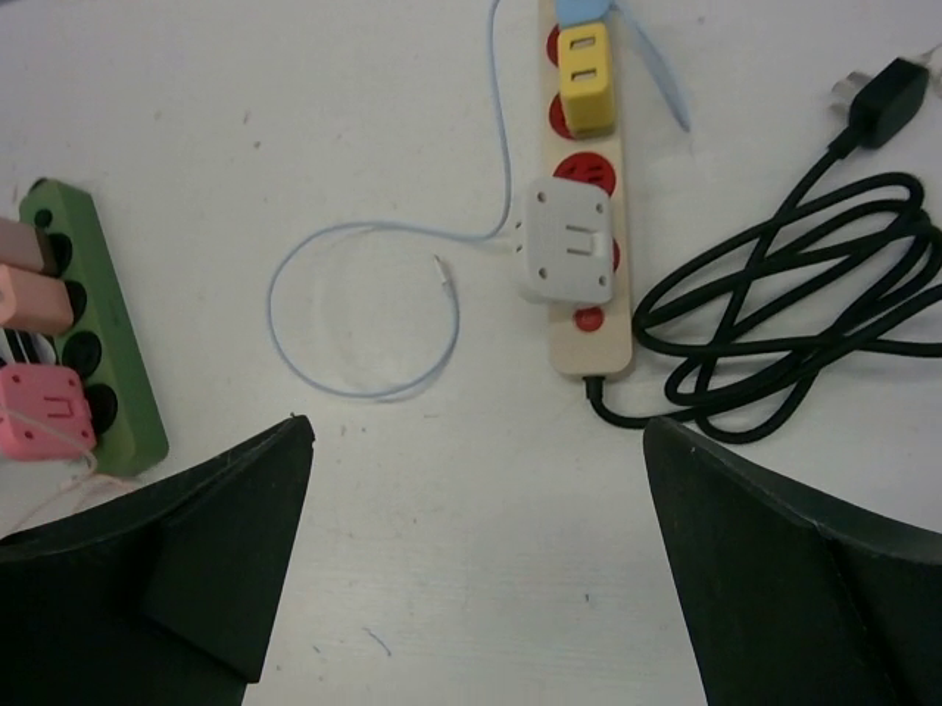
The plug located at (880,103) right of the gripper? (yes/no)

yes

Question for the scene: gripper goes 7 in ahead in its facing direction — is the pink cube charger located at (44,393) still beyond it? (yes/no)

no

to reach the green power strip located at (99,349) do the jaws go right? (yes/no)

no

Compared with the jaws, is the pink cube charger located at (44,393) on the left or the right?

Left, judging by the image.

Question for the scene: gripper goes 10 in ahead in its facing direction — is the plug located at (880,103) still beyond it? (yes/no)

no

How far into the scene is the green power strip located at (99,349), counting from the camera?

It's about 16.5 in away.

